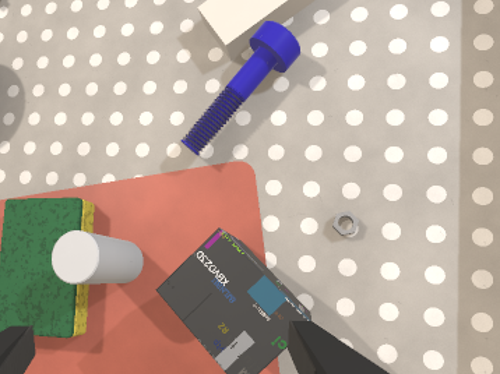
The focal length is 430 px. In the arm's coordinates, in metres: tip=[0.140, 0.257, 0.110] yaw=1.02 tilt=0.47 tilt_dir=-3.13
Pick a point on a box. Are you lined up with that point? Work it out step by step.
Box: pixel (233, 306)
Spot straight below the gripper: (221, 314)
Error right in the picture: about 0.008 m
Error up in the picture: about 0.005 m
Picture right, in the arm's axes = (cos(yaw), sin(yaw)) = (cos(1.02), sin(1.02)) = (0.523, 0.852)
Picture up, in the arm's axes = (-sin(yaw), cos(yaw)) = (-0.852, 0.523)
Move = error right * picture right + error up * picture up = 0.008 * (0.523, 0.852) + 0.005 * (-0.852, 0.523) = (0.000, 0.009) m
Target = tip + move = (0.140, 0.257) + (0.000, 0.009) = (0.140, 0.266) m
Length of the move = sqrt(0.000^2 + 0.009^2) = 0.009 m
Lined up (within 0.02 m)? 0.009 < 0.02, so yes
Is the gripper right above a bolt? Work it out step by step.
Bolt: pixel (267, 56)
Spot straight below the gripper: (221, 314)
Error right in the picture: about 0.029 m
Error up in the picture: about 0.188 m
Picture right, in the arm's axes = (cos(yaw), sin(yaw)) = (cos(1.02), sin(1.02)) = (0.523, 0.852)
Picture up, in the arm's axes = (-sin(yaw), cos(yaw)) = (-0.852, 0.523)
Move = error right * picture right + error up * picture up = 0.029 * (0.523, 0.852) + 0.188 * (-0.852, 0.523) = (-0.145, 0.123) m
Target = tip + move = (0.140, 0.257) + (-0.145, 0.123) = (-0.005, 0.380) m
Length of the move = sqrt((-0.145)^2 + 0.123^2) = 0.190 m
Lined up (within 0.02 m)? 0.190 >= 0.02, so no
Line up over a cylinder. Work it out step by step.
Cylinder: pixel (95, 258)
Spot straight below the gripper: (221, 314)
Error right in the picture: about -0.085 m
Error up in the picture: about 0.035 m
Picture right, in the arm's axes = (cos(yaw), sin(yaw)) = (cos(1.02), sin(1.02)) = (0.523, 0.852)
Picture up, in the arm's axes = (-sin(yaw), cos(yaw)) = (-0.852, 0.523)
Move = error right * picture right + error up * picture up = -0.085 * (0.523, 0.852) + 0.035 * (-0.852, 0.523) = (-0.074, -0.054) m
Target = tip + move = (0.140, 0.257) + (-0.074, -0.054) = (0.066, 0.203) m
Length of the move = sqrt((-0.074)^2 + (-0.054)^2) = 0.092 m
Lined up before the move (within 0.02 m)? 0.092 >= 0.02, so no
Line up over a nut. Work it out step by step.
Nut: pixel (345, 215)
Spot straight below the gripper: (221, 314)
Error right in the picture: about 0.078 m
Error up in the picture: about 0.064 m
Picture right, in the arm's axes = (cos(yaw), sin(yaw)) = (cos(1.02), sin(1.02)) = (0.523, 0.852)
Picture up, in the arm's axes = (-sin(yaw), cos(yaw)) = (-0.852, 0.523)
Move = error right * picture right + error up * picture up = 0.078 * (0.523, 0.852) + 0.064 * (-0.852, 0.523) = (-0.014, 0.100) m
Target = tip + move = (0.140, 0.257) + (-0.014, 0.100) = (0.126, 0.357) m
Length of the move = sqrt((-0.014)^2 + 0.100^2) = 0.101 m
Lined up before the move (within 0.02 m)? 0.101 >= 0.02, so no
